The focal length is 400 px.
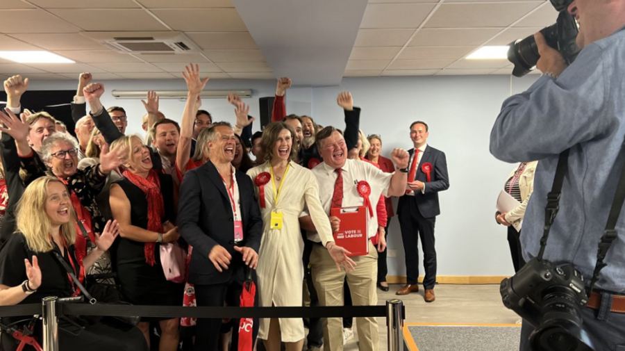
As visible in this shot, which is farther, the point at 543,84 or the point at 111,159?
the point at 111,159

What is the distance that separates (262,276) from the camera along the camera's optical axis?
2500mm

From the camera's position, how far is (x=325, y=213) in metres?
2.64

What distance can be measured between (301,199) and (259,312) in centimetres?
102

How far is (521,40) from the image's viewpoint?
120cm

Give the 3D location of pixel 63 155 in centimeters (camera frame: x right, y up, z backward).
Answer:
(-151, 12, -241)

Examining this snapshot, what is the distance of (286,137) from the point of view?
8.64ft

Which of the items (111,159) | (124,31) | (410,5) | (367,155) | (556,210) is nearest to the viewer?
(556,210)

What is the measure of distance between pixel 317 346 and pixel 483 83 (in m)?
4.31

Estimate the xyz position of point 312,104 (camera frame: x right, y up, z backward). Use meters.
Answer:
(-0.01, 1.02, -5.74)

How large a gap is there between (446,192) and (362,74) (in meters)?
2.05

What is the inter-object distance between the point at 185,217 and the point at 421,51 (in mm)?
3179

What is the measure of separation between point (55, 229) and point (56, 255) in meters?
0.16

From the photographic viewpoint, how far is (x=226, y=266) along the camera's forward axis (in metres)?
2.21

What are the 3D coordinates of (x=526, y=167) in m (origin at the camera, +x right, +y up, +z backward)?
(1.65, 0.06, -3.07)

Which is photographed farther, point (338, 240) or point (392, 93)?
point (392, 93)

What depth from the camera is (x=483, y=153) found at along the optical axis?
18.5 feet

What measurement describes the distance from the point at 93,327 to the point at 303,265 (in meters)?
1.35

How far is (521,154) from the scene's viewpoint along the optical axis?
3.50 ft

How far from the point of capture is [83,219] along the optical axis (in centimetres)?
237

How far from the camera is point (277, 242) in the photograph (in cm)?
250

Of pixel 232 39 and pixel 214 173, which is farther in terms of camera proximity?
pixel 232 39

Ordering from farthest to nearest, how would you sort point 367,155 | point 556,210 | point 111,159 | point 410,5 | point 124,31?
point 367,155 → point 124,31 → point 410,5 → point 111,159 → point 556,210
